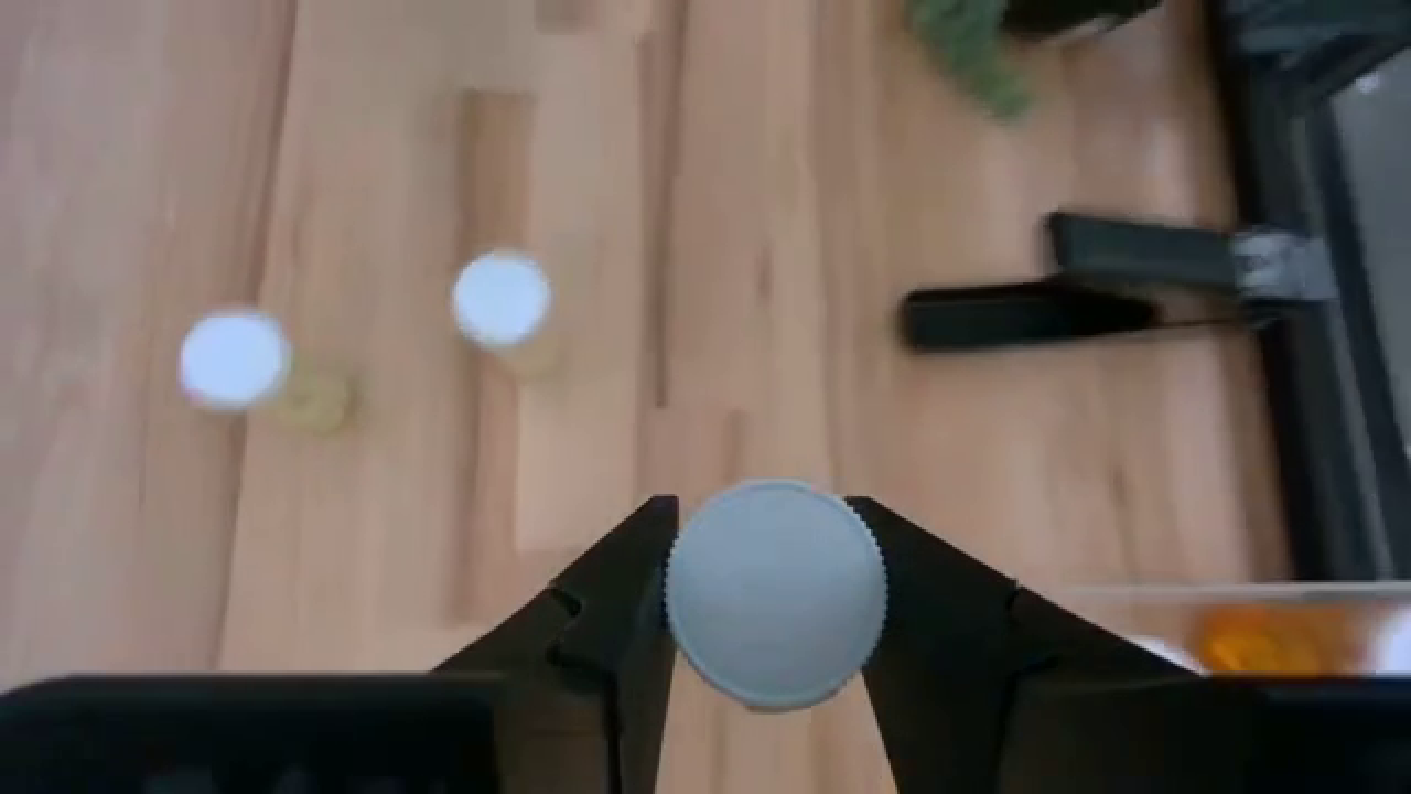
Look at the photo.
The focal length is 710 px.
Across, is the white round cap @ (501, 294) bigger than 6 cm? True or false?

False

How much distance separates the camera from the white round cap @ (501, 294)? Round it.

20 cm

